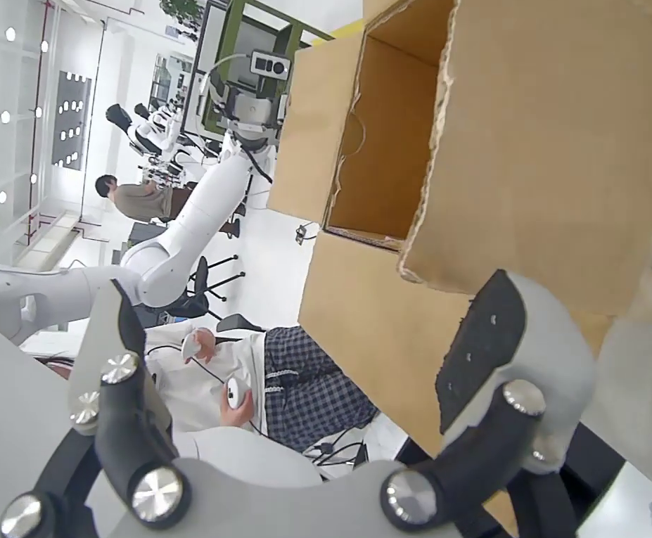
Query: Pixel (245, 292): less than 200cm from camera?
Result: No.
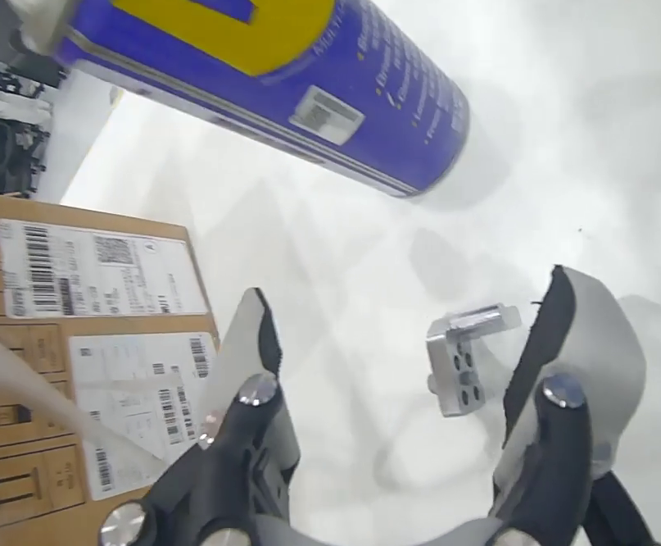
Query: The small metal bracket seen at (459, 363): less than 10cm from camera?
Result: No.
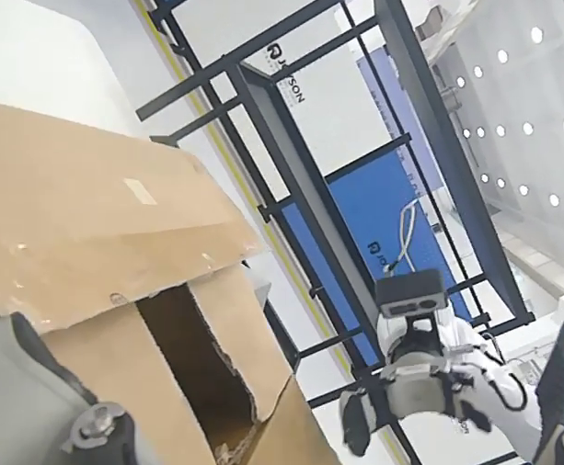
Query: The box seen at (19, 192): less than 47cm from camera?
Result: Yes.
